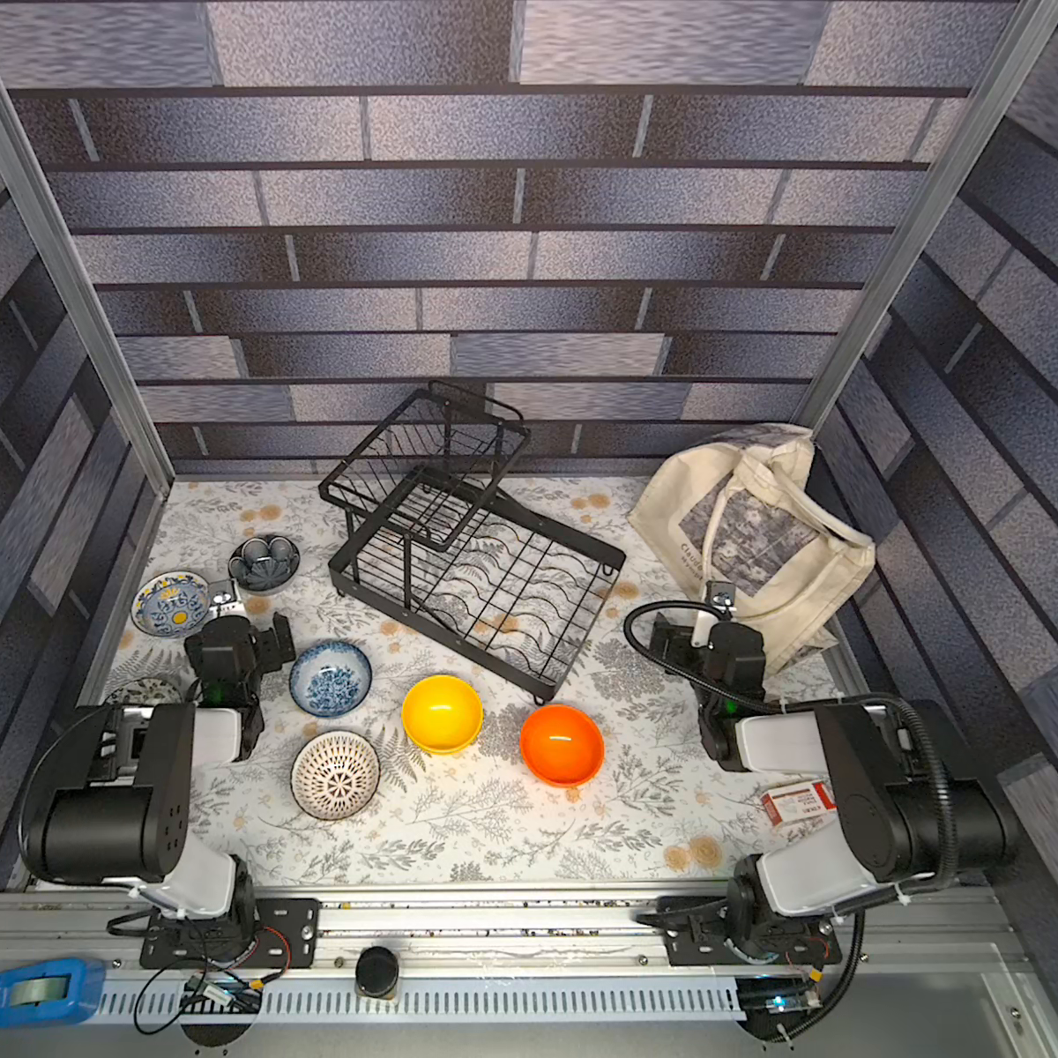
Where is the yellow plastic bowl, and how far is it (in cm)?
(441, 714), 91.0 cm
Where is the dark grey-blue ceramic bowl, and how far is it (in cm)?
(260, 562), 108.2 cm
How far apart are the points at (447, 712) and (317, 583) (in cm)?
33.2
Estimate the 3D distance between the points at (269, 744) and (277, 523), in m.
0.420
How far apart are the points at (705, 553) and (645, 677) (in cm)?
21.3
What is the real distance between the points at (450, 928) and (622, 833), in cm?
24.8
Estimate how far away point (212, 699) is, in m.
0.748
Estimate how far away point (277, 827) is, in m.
0.835
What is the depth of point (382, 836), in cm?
83.0
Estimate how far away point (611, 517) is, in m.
1.180
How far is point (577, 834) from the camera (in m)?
0.829
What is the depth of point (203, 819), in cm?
84.2
